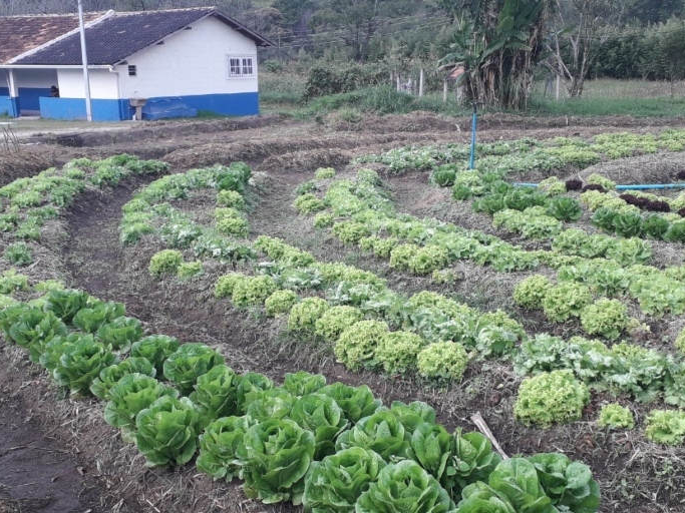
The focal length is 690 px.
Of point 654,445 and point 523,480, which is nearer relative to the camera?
point 523,480

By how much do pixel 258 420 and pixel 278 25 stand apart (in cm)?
6225

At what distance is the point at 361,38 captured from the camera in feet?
196

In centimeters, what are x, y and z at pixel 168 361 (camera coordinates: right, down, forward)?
(-160, 97, 637)

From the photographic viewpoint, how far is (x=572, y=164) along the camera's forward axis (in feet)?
60.4

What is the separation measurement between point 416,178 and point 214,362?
12.7 metres

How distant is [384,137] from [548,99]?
1484 cm

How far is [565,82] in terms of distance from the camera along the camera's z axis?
38639 mm

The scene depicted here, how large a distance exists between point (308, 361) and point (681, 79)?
1654 inches

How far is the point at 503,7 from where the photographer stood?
2978cm

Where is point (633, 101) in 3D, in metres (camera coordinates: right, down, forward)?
(13.57, -7.23, 32.50)

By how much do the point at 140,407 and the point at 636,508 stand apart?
3999 millimetres

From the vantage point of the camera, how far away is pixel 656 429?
5.76 metres

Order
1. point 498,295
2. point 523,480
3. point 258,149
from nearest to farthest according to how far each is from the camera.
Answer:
point 523,480 → point 498,295 → point 258,149

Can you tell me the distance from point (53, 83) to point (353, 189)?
29.8m

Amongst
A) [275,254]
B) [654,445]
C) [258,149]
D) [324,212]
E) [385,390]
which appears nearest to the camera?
[654,445]

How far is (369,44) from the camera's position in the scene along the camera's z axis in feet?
192

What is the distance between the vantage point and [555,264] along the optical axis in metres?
9.78

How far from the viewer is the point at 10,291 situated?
9.33m

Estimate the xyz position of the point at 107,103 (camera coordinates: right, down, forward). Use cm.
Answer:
(-1214, -791, 3571)

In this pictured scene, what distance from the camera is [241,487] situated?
5.19 m

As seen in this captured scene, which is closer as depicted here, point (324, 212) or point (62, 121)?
point (324, 212)

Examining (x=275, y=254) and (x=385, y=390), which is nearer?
(x=385, y=390)
